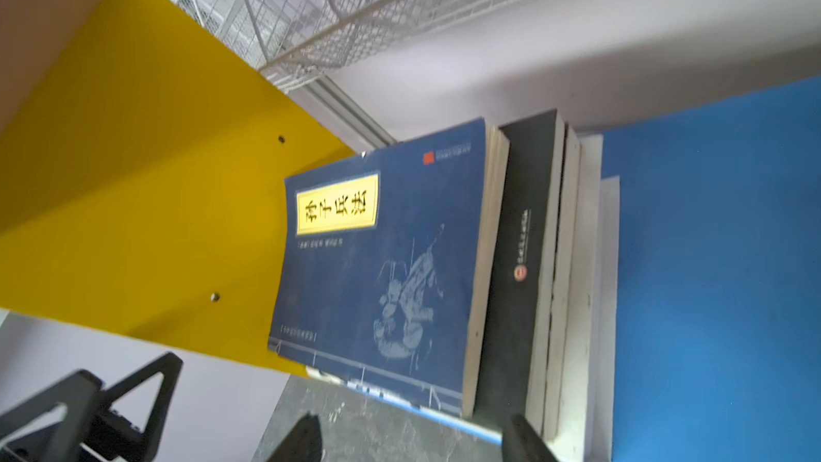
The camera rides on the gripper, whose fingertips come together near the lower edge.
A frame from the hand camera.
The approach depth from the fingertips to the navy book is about 111 millimetres.
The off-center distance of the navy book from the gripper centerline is 15 millimetres left.
